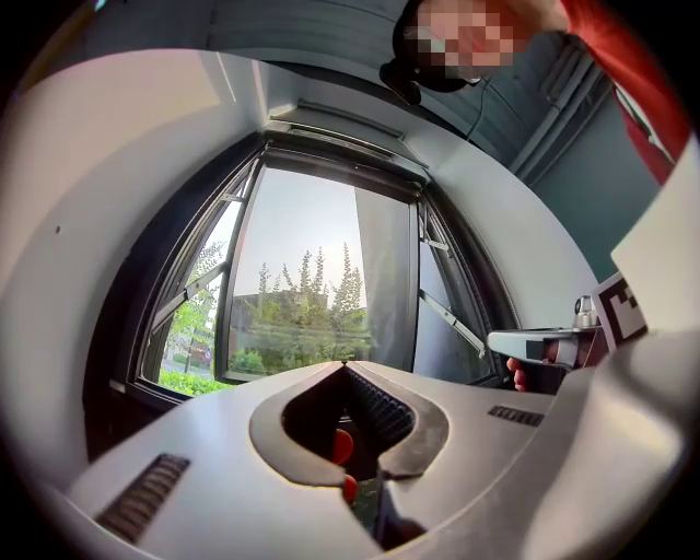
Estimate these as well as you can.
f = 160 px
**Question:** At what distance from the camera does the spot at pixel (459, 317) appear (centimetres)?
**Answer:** Roughly 44.4 cm

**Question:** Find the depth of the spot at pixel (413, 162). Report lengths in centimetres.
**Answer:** Roughly 64.1 cm

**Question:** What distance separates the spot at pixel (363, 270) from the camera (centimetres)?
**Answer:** Roughly 59.8 cm

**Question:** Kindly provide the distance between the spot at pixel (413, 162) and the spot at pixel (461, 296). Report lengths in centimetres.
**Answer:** Roughly 62.7 cm

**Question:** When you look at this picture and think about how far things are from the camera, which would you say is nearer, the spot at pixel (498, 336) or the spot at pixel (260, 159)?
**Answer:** The spot at pixel (498, 336)

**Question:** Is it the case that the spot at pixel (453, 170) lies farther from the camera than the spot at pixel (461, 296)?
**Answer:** Yes

